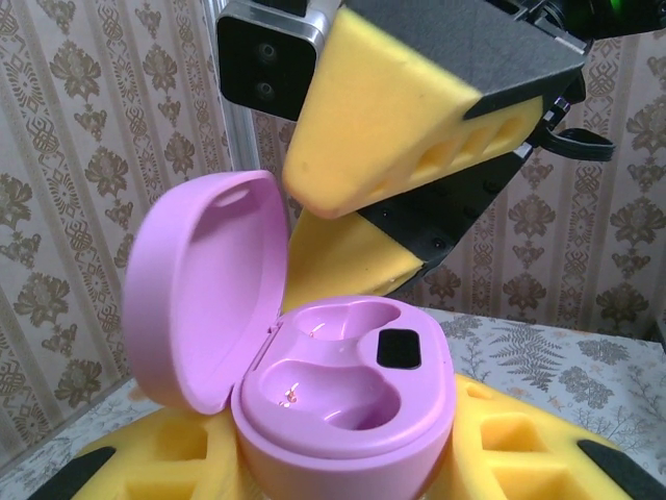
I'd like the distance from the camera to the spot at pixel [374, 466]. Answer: 0.061 meters
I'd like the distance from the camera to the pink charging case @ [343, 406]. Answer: 0.078 meters
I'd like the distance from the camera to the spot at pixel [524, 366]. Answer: 0.553 meters
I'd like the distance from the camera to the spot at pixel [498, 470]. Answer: 0.064 meters
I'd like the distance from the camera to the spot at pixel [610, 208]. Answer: 0.588 meters
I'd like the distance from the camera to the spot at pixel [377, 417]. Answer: 0.075 meters
